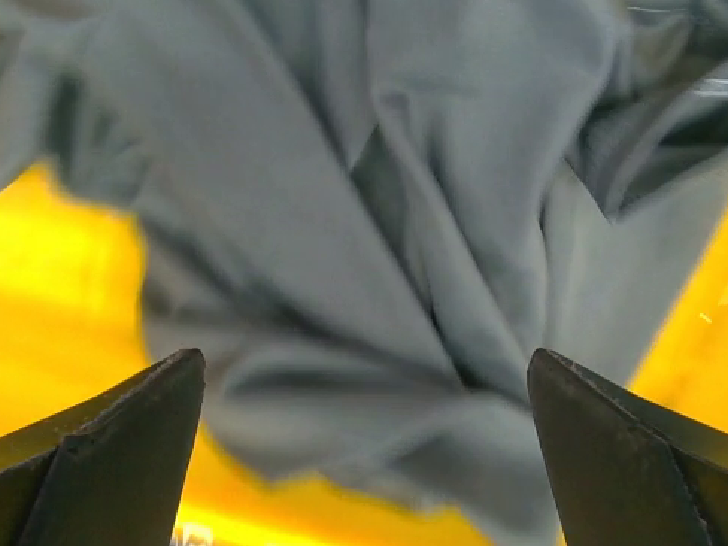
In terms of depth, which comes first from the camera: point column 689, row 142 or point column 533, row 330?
point column 689, row 142
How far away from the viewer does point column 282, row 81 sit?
7.2 in
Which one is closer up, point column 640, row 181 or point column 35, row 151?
point column 640, row 181
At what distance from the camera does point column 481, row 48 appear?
6.6 in
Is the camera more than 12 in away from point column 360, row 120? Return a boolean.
false
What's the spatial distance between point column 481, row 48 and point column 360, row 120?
1.7 in
